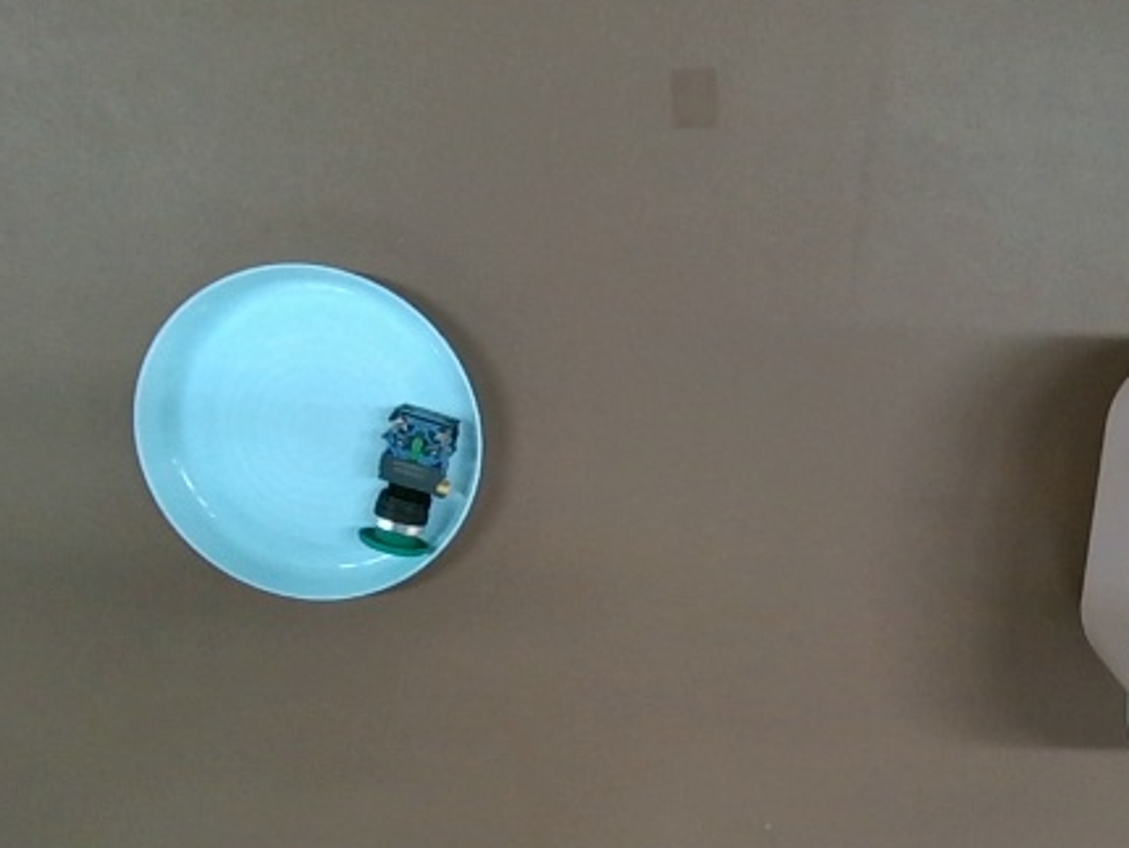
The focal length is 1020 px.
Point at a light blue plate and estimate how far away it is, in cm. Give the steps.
Pixel: (271, 381)
Endpoints: (135, 431), (479, 431)
Apparent size = 479 - 135 = 344 px
True size ≈ 18.3 cm
Distance from the camera = focal length × true size / apparent size = 1020 × 18.3 / 344 = 54.3 cm
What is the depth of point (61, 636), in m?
0.585
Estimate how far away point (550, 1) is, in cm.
51.1
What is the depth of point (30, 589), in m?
0.576
